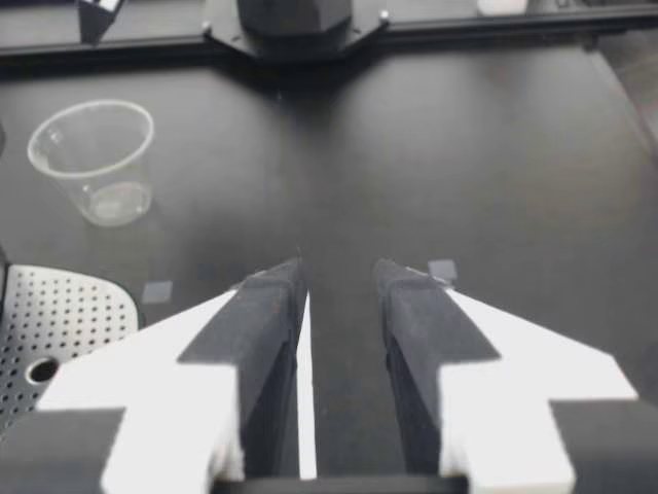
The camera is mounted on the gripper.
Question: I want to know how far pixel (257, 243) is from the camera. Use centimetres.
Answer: 50.1 centimetres

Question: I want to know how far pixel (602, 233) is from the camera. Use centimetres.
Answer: 50.0 centimetres

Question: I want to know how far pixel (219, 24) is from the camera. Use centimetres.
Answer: 66.6 centimetres

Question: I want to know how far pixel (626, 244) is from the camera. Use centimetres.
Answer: 49.2 centimetres

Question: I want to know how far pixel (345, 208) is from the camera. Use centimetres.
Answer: 52.3 centimetres

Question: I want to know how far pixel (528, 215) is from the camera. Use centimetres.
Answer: 51.4 centimetres

